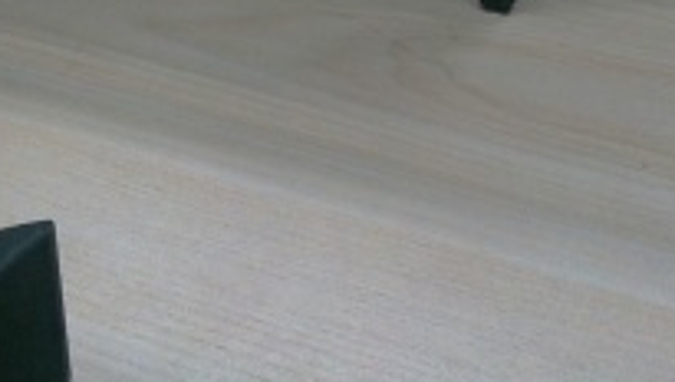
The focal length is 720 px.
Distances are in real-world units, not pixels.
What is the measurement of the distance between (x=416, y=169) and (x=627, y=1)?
0.499 feet

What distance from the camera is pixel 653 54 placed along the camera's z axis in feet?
0.98

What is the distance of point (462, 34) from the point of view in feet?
1.01

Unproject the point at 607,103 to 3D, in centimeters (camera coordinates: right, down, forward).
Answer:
(10.4, -3.4, 27.5)

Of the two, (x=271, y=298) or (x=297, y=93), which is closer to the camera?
(x=271, y=298)

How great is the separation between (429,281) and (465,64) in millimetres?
114

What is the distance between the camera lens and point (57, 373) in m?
0.09

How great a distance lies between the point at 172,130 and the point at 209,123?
0.044ft

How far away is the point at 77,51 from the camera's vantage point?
301 mm

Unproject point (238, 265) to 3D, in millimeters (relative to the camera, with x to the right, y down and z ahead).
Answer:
(-30, 23, 221)

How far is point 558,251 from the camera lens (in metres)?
0.22

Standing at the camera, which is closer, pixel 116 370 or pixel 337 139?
pixel 116 370

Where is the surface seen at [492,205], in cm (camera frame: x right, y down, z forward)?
(5.1, 0.5, 23.7)

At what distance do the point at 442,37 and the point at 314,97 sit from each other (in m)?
0.07

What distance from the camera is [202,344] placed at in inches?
7.88

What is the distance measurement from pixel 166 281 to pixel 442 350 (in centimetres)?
8.4

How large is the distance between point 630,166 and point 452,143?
0.06 metres

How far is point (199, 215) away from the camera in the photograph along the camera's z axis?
9.24 inches

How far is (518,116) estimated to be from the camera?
0.27 meters

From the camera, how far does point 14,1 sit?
0.33m
